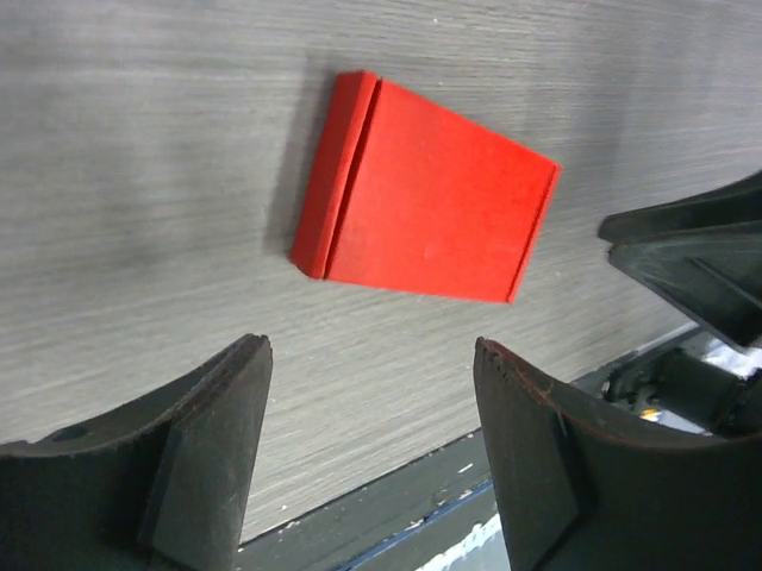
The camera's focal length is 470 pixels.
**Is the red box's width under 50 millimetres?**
No

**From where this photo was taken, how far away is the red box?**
Around 200 millimetres

